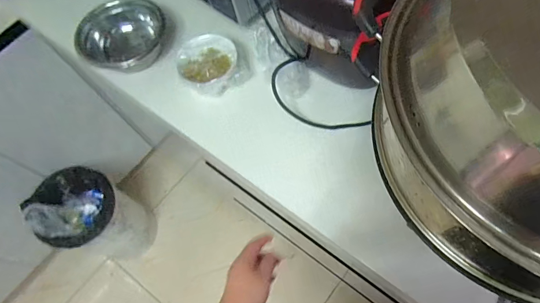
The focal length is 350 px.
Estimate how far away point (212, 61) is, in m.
0.63
